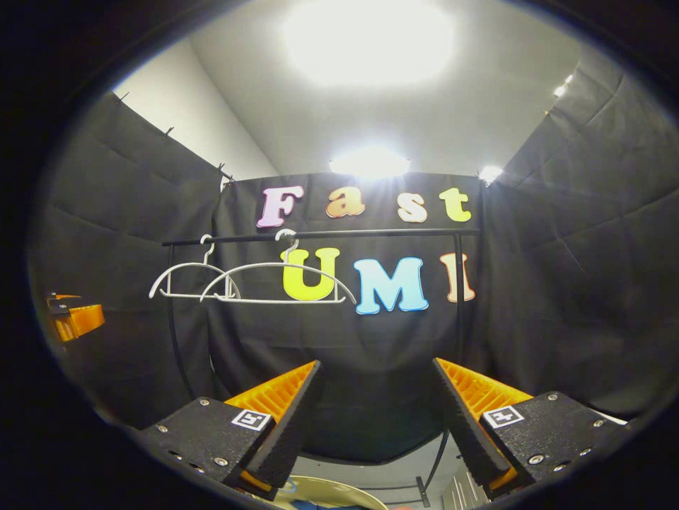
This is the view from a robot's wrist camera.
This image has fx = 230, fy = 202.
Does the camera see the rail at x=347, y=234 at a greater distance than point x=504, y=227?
no
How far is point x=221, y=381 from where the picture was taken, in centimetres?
Approximately 104.0 centimetres.
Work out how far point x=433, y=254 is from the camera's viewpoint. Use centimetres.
113.7 centimetres or so.
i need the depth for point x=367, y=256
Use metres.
I'd estimate 1.174 metres.
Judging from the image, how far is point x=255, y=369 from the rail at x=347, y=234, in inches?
Around 39.6 inches.
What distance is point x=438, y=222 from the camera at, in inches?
Its depth is about 48.3 inches.
